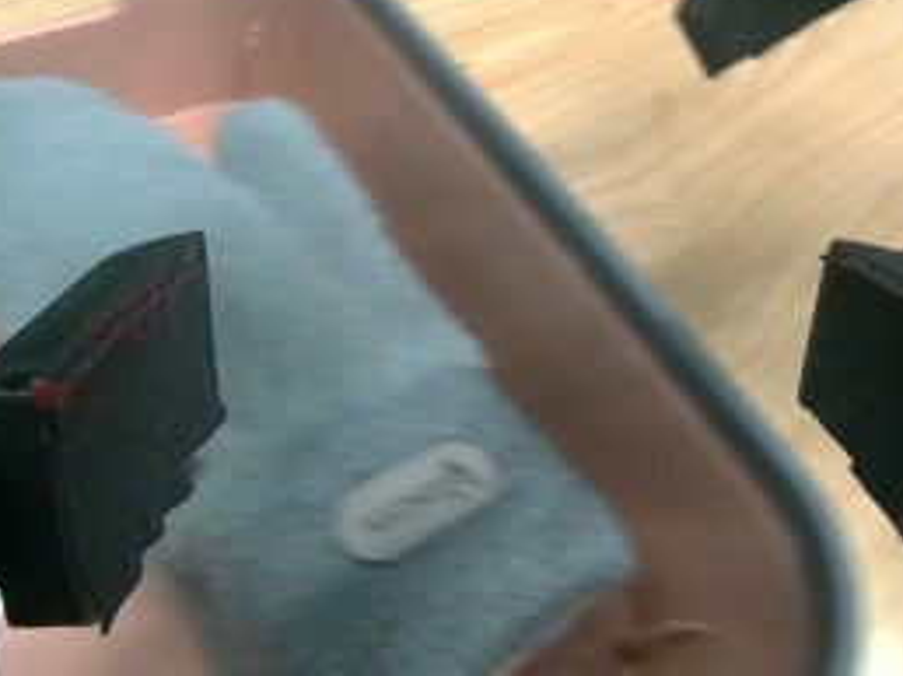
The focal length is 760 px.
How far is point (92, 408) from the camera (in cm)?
7.0
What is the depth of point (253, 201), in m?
0.201
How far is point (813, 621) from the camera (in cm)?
15.0
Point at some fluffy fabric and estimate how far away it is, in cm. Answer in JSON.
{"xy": [15, 176], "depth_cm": 18.5}
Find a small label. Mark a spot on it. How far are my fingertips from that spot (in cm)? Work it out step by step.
Where the fingertips would meet: at (506, 306), depth ≈ 11.4 cm
Small label: at (418, 499), depth ≈ 15.6 cm
Forward = object depth - fingertip depth = 15.6 - 11.4 = 4.2 cm
Right of the fingertips ≈ -1.4 cm
Down from the fingertips ≈ 4.2 cm
Straight-line distance = √(forward² + right² + down²) = √(4.2² + (-1.4)² + 4.2²) = 6.1 cm
